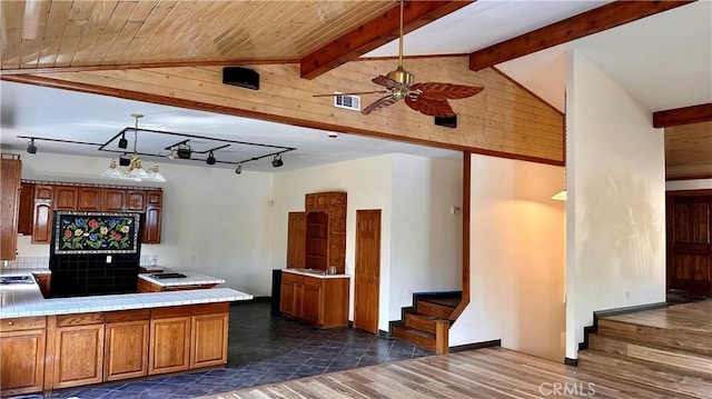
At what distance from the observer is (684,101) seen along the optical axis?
6.56 meters

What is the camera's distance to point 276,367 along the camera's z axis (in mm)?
5625

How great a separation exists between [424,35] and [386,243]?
340cm

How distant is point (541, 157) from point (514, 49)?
7.70ft

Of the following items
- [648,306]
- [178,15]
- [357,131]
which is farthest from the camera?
[648,306]

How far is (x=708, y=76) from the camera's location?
5840 millimetres

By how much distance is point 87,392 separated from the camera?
4.62 m

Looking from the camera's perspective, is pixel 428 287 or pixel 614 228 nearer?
pixel 614 228

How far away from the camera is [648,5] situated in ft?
14.2

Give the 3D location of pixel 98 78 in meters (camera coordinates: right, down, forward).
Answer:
(-2.11, -1.00, 3.90)

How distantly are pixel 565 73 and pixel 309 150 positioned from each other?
3.79 metres

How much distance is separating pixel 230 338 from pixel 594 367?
15.9ft

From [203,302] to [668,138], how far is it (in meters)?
8.03

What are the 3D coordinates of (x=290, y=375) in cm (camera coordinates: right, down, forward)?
(-73, 197, 533)

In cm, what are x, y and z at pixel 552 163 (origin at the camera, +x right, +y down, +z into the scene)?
(318, -58, 768)

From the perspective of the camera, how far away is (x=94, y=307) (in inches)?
181

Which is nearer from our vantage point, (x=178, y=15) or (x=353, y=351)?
(x=178, y=15)

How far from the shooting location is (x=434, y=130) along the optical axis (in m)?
6.20

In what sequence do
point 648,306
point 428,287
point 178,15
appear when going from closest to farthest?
1. point 178,15
2. point 648,306
3. point 428,287

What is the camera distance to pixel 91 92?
392 centimetres

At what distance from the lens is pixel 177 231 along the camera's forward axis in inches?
375

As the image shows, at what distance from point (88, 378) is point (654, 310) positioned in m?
6.99

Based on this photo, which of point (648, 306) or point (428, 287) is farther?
point (428, 287)
